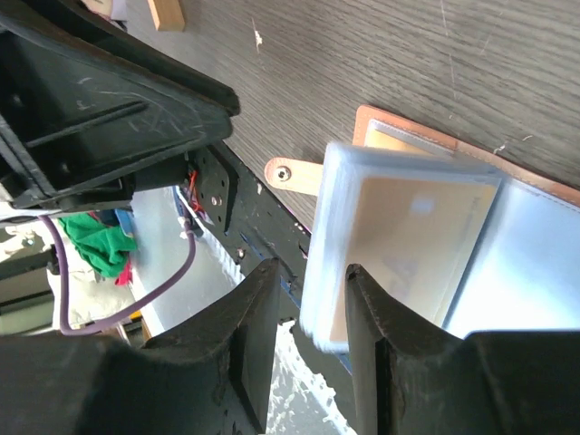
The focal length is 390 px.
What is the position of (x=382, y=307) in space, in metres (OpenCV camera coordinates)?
(0.023, 0.022, 0.094)

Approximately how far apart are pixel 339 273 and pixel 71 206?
0.892 feet

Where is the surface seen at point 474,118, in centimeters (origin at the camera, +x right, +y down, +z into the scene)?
(7.6, -4.1, 15.5)

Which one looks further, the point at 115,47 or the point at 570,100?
the point at 115,47

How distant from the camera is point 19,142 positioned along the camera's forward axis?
15.8 centimetres

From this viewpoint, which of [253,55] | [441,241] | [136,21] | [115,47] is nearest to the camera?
[441,241]

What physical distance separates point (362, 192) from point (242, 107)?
0.206m

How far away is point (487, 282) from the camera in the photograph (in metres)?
0.162

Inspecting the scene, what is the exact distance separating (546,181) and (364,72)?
0.104 meters

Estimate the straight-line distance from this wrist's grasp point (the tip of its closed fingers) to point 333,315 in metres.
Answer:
0.022

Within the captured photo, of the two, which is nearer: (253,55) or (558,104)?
(558,104)

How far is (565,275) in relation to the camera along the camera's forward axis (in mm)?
135

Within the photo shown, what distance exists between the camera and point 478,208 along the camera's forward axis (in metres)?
0.150

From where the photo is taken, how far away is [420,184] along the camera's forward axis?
0.449 ft

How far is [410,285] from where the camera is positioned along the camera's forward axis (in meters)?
0.159

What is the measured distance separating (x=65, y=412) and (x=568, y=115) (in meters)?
0.155

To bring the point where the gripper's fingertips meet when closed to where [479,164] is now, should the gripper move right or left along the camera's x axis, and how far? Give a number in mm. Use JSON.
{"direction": "right", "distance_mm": 69}

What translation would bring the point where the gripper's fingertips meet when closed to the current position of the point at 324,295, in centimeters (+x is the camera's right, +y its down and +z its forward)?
(0.6, 1.1, 0.3)

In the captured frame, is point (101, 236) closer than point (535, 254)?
No

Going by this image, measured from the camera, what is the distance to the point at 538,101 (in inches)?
5.25

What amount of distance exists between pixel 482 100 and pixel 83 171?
171mm

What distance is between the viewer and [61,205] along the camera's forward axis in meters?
0.332

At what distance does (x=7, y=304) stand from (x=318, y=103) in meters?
1.929

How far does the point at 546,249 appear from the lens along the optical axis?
5.46 inches

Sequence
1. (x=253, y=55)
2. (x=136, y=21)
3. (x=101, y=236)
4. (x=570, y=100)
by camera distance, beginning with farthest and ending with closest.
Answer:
(x=101, y=236) > (x=136, y=21) > (x=253, y=55) > (x=570, y=100)

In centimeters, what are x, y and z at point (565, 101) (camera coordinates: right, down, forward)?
(9.4, -4.0, 12.6)

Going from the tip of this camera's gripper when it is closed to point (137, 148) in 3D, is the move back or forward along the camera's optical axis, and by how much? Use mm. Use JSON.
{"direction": "forward", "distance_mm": 28}
